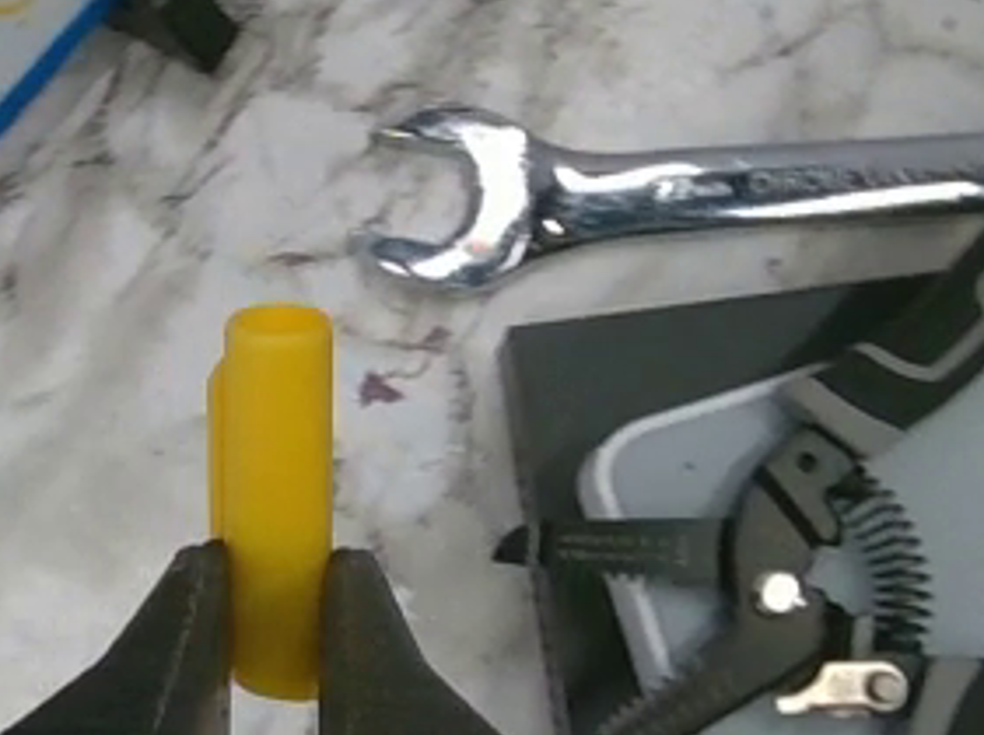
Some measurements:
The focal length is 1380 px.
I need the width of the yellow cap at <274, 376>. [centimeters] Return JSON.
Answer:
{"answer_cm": 1.2}
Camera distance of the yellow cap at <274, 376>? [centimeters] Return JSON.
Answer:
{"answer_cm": 13.5}
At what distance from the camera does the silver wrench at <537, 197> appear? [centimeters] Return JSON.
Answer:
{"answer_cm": 30.0}
